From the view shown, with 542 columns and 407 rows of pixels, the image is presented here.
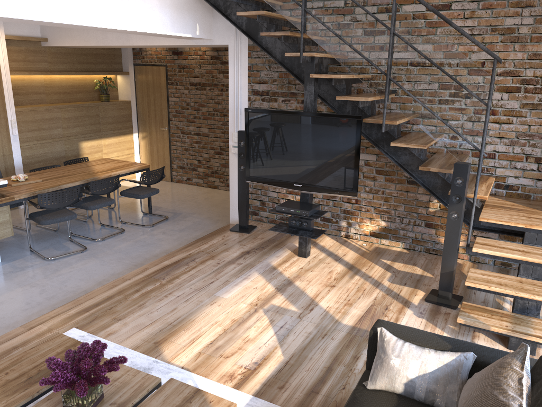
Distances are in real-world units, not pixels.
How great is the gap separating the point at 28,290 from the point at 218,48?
16.1 feet

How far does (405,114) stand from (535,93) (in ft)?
4.45

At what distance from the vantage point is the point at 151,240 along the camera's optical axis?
591 cm

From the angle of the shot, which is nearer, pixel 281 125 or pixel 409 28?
pixel 409 28

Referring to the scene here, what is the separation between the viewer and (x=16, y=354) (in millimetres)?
2598

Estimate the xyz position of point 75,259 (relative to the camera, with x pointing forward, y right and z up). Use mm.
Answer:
(5289, -2198, -548)

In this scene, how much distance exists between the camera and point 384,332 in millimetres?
2411

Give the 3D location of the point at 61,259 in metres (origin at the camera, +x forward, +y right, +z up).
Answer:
(5.26, -2.35, -0.55)

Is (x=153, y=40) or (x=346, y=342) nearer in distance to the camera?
(x=346, y=342)

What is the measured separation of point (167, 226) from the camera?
6432mm

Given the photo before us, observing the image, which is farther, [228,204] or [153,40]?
[228,204]

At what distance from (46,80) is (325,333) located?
638 centimetres

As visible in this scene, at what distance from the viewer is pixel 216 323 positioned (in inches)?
143

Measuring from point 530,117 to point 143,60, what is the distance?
6.56 metres

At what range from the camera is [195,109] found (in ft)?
27.0

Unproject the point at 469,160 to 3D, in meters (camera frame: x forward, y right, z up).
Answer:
(3.77, 1.59, 0.40)

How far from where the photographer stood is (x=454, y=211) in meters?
3.80

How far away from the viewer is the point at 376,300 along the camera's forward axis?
4.04 meters

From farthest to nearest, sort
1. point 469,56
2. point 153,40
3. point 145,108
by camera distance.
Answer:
point 145,108
point 153,40
point 469,56

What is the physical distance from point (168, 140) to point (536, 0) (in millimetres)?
6253

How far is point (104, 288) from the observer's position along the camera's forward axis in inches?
173

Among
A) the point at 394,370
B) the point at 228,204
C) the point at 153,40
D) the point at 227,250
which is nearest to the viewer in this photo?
the point at 394,370

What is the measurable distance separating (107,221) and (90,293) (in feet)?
8.14
